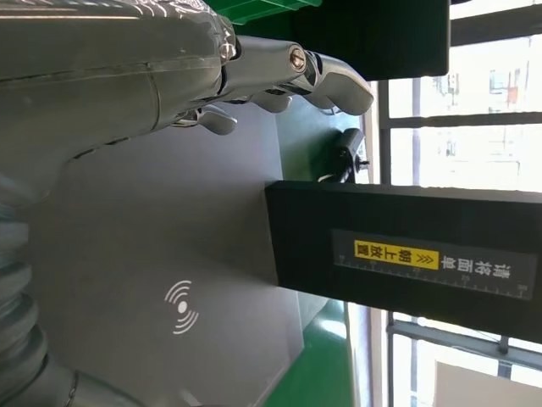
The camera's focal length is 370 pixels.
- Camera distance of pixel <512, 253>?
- 31.8 cm.
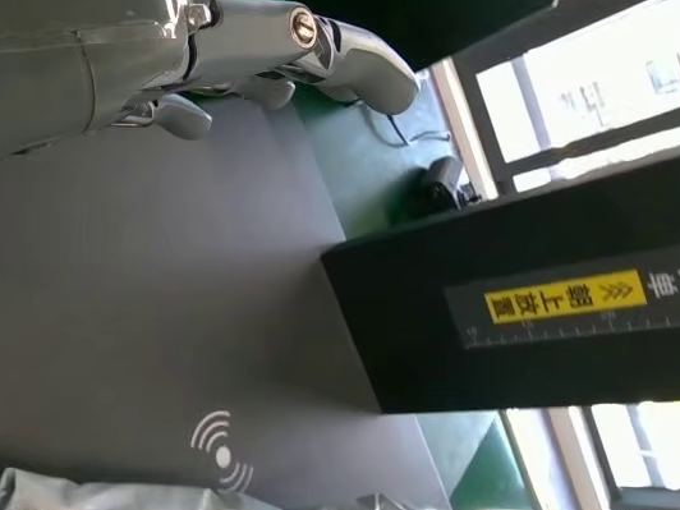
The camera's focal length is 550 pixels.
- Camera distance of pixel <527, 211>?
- 33.5 cm.
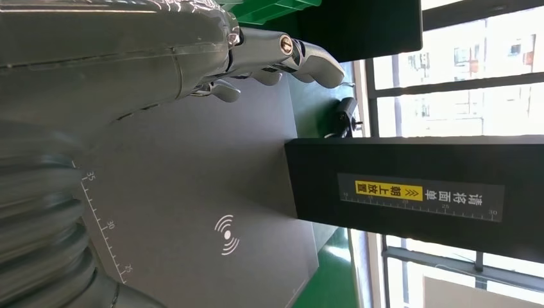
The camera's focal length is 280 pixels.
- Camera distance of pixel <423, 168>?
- 33.4 cm.
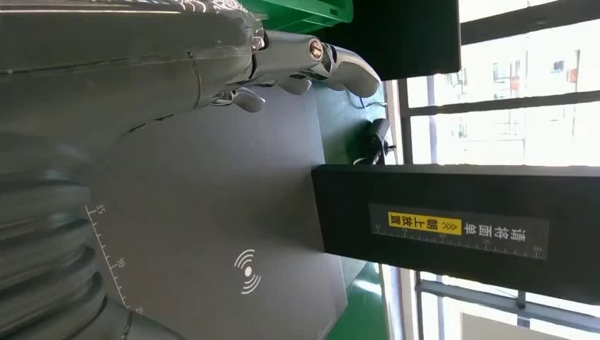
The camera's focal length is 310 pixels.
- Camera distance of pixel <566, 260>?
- 30.6 cm.
